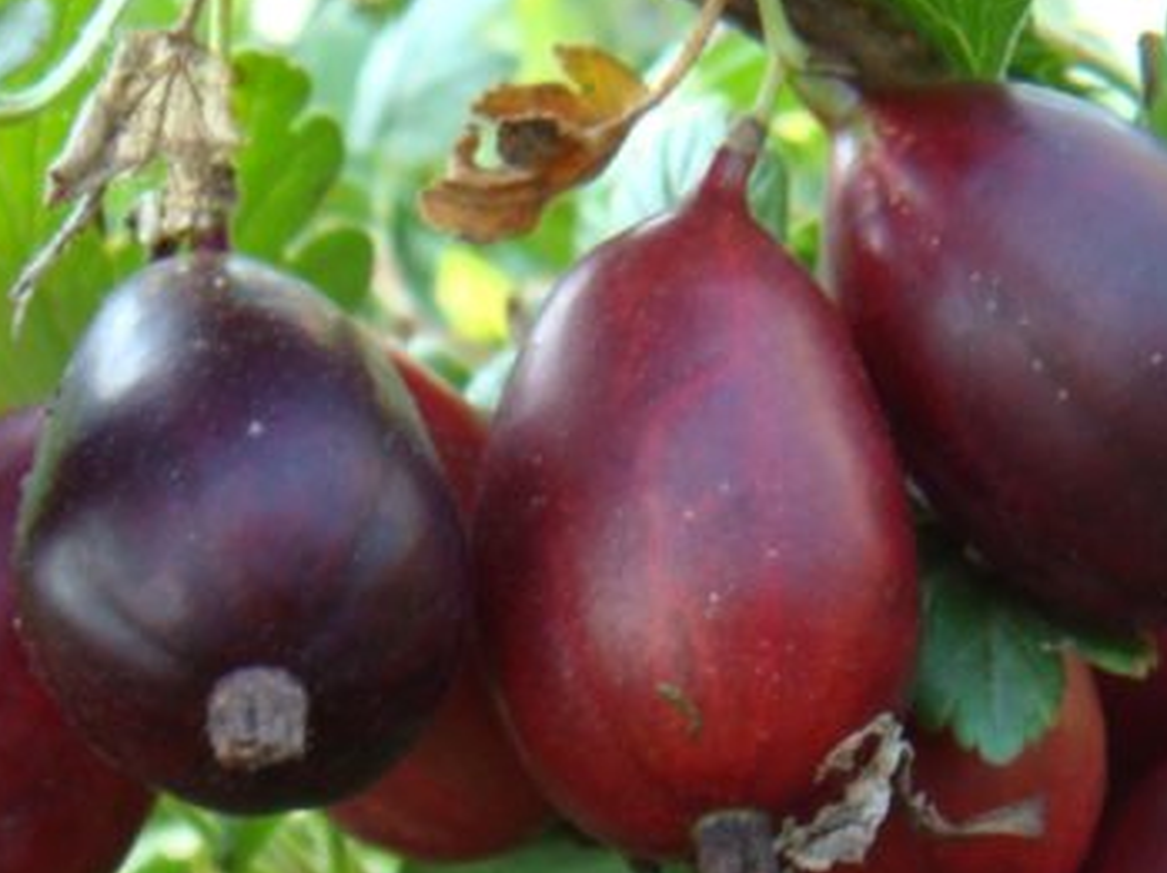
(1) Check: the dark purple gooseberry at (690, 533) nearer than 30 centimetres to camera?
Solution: Yes.
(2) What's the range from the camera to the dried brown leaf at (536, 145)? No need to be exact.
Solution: Approximately 16 centimetres.
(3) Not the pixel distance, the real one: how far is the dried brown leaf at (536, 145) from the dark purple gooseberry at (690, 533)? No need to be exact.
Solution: It comes to 2 centimetres.
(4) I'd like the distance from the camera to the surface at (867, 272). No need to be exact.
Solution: About 15 centimetres from the camera.
